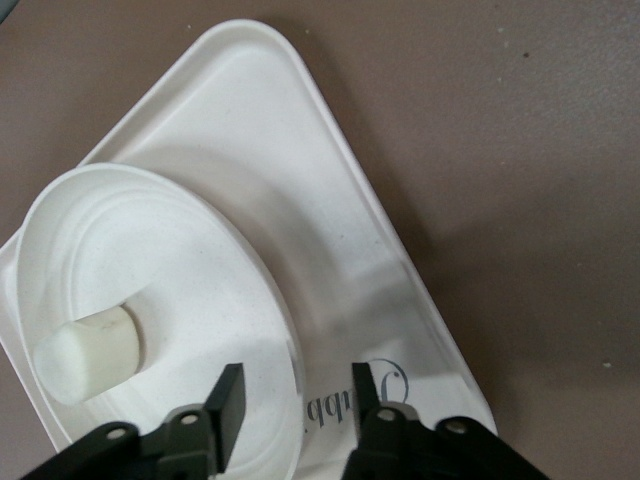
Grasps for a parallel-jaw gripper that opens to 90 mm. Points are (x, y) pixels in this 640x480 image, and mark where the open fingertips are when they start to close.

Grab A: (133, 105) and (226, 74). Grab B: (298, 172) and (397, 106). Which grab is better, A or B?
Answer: B

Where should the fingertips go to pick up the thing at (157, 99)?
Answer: [[292, 120], [346, 57]]

